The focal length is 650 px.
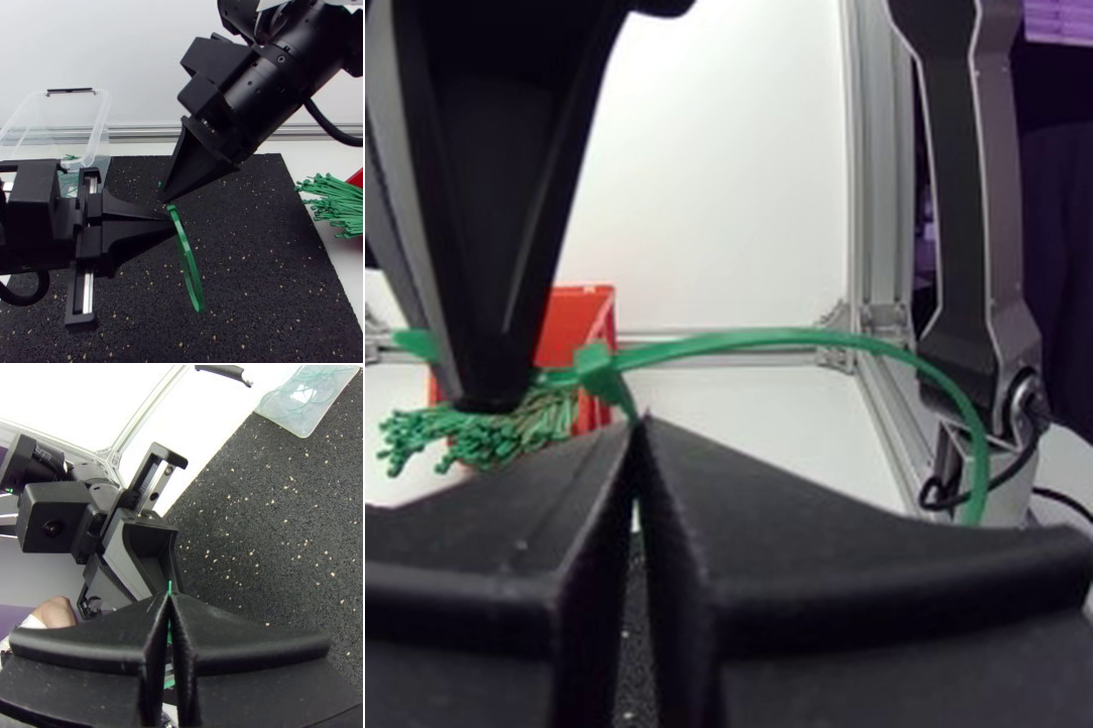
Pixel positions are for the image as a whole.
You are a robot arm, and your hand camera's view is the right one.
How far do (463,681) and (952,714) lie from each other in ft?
0.103

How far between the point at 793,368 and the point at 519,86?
705 mm

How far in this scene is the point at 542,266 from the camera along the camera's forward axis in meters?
0.096

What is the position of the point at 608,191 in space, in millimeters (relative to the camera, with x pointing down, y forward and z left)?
(-212, 767, 148)

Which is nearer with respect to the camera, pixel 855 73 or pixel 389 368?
pixel 855 73

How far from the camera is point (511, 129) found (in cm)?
10.1

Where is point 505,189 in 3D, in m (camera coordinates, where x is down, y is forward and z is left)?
(-0.028, 0.097, 0.036)

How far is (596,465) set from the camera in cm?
8.0

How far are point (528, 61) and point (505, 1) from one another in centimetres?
1.3

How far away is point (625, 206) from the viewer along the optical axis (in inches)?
30.47

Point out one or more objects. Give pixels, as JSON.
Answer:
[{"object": "tie", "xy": [895, 347]}]

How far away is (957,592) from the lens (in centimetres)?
4.3

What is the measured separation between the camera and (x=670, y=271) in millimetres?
806

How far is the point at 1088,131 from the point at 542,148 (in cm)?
95.4

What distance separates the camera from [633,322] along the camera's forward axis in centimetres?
83.0

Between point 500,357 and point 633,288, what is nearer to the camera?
point 500,357

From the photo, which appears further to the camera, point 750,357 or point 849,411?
point 750,357

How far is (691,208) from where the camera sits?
777mm
